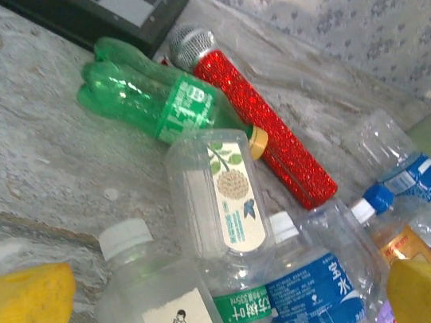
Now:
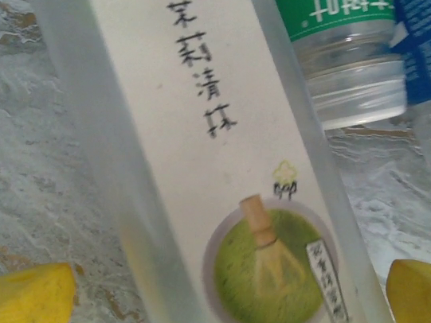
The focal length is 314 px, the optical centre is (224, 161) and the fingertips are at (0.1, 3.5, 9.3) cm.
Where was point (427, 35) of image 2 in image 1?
[286, 318]
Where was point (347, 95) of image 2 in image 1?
out of view
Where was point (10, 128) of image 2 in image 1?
out of view
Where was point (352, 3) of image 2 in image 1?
[251, 311]
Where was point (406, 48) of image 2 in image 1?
[279, 321]
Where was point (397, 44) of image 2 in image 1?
[274, 319]
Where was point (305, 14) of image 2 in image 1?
[230, 315]
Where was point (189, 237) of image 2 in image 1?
out of view
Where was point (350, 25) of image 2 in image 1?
[251, 322]
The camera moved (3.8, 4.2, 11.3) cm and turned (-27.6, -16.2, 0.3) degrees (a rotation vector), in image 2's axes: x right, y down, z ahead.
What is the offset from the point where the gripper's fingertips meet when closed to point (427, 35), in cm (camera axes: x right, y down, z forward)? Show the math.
In image 1: (286, 318)
Lens distortion: small
Corrected for the turn = (286, 318) rotated by (27.6, 16.2, -0.3) degrees = (375, 160)
Disparity in y = 160 - 35 = 125 px
Pixels from centre = 160 - 161 = -1 px
Depth = (focal length · move down - pixels from centre · move ahead) / disparity = (314 · 4.2 - (-1) · 11.3) / 125 = (1318.8 - (-11.3)) / 125 = 1330.1 / 125 = 10.6 cm
Right of the camera ≈ 7.0 cm
Down from the camera ≈ -4.3 cm
From the fingertips = (right, down, depth) - fingertips = (7.0, -4.3, 10.6) - (0.1, 3.5, 9.3) = (6.9, -7.8, 1.3) cm
Between the fingers? no
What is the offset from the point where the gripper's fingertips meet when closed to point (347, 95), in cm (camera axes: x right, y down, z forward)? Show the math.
In image 1: out of view, so can't triangulate
Depth by eye ≈ 9.6 cm
Right of the camera = (x - centre x) · depth / focal length = (347 - 224) · 9.6 / 314 = 3.8 cm
Down from the camera = (y - centre y) · depth / focal length = (95 - 161) · 9.6 / 314 = -2.0 cm
From the fingertips = (right, down, depth) - fingertips = (3.8, -2.0, 9.6) - (0.1, 3.5, 9.3) = (3.7, -5.5, 0.3) cm
Between the fingers? no
